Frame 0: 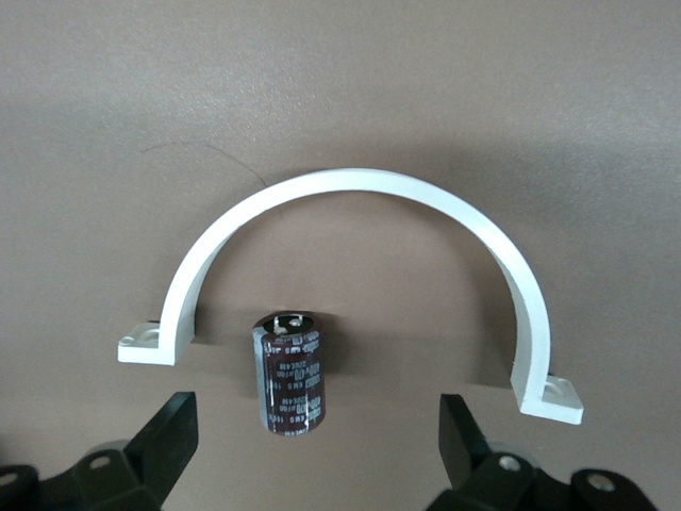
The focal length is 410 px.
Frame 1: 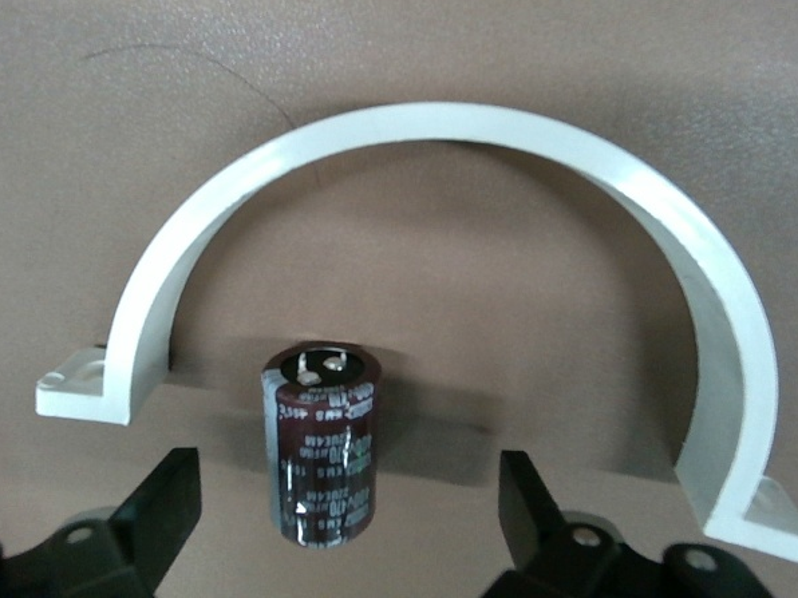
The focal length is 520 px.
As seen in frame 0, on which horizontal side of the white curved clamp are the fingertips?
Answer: left
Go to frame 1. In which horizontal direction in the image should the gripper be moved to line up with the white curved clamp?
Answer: right
